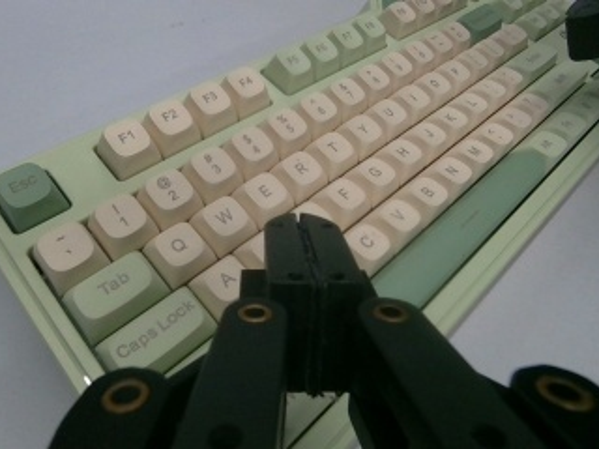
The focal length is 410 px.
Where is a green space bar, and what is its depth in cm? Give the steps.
Location: (423, 266)
Edge pixels: (446, 209), (478, 243)
Span in the image = √((478 - 446)² + (243 - 209)²) = 47 px
Actual span ≈ 1.7 cm
Depth = focal length · actual span / span in the image = 410 · 1.7 / 47 = 14.8 cm
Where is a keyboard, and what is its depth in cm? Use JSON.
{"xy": [418, 126], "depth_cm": 18.0}
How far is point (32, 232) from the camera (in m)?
0.131
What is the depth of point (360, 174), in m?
0.159
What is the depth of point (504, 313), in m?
0.164
